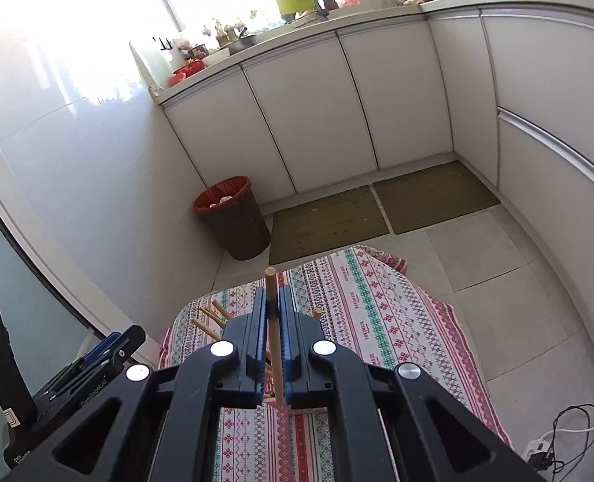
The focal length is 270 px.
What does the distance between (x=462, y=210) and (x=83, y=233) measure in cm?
124.3

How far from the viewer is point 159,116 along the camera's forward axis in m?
0.945

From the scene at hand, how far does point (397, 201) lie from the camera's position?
3.589ft

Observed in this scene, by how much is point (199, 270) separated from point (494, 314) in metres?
1.039

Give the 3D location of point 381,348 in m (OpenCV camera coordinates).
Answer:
(0.142, 0.179, 0.410)

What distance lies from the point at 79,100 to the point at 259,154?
768 mm

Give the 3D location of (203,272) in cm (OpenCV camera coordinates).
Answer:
(-37.7, 12.8, 104.9)

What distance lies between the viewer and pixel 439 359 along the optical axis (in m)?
0.354

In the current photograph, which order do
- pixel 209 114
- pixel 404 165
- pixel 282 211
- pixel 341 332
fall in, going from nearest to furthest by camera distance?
pixel 341 332
pixel 209 114
pixel 404 165
pixel 282 211

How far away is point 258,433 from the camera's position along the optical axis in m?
0.356

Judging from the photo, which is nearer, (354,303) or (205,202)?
(354,303)

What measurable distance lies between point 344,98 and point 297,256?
662 millimetres

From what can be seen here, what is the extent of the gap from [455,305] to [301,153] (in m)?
0.845

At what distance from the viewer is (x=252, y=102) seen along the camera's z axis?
97.7 cm

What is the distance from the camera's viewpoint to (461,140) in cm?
96.5

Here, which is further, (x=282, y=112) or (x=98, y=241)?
(x=282, y=112)

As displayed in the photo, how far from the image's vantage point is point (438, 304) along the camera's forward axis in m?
0.437

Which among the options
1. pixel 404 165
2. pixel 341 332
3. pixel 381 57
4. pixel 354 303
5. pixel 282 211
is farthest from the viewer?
pixel 282 211

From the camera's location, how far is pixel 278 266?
1.055m

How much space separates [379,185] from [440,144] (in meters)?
0.365

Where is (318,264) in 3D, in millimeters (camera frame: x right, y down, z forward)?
(47, 53, 595)

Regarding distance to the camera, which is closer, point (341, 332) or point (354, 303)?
point (341, 332)

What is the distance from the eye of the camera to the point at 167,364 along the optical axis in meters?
0.517
